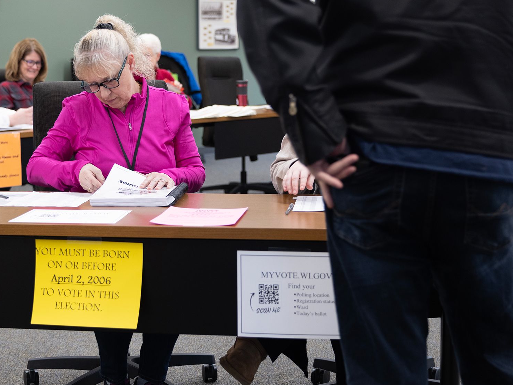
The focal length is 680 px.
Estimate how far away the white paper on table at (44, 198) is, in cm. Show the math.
Edges: (7, 204), (92, 194)
Real size ~ 22.3 cm
Size in the image = sqrt((92 - 7)**2 + (204 - 194)**2) = 86 px
Depth = focal length * real size / size in the image = 680 * 22.3 / 86 = 176.3 cm
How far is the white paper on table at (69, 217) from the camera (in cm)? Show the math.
Edges: (19, 216), (123, 217)
Real size ~ 24.0 cm
Size in the image = sqrt((123 - 19)**2 + (217 - 216)**2) = 104 px
Depth = focal length * real size / size in the image = 680 * 24.0 / 104 = 156.9 cm
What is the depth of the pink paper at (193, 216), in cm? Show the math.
Edges: (156, 216), (241, 217)
Real size ~ 19.3 cm
Size in the image = sqrt((241 - 156)**2 + (217 - 216)**2) = 85 px
Depth = focal length * real size / size in the image = 680 * 19.3 / 85 = 154.4 cm
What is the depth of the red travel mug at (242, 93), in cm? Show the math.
Edges: (242, 79), (242, 106)
Real size ~ 19.0 cm
Size in the image = 106 - 79 = 27 px
Depth = focal length * real size / size in the image = 680 * 19.0 / 27 = 478.5 cm
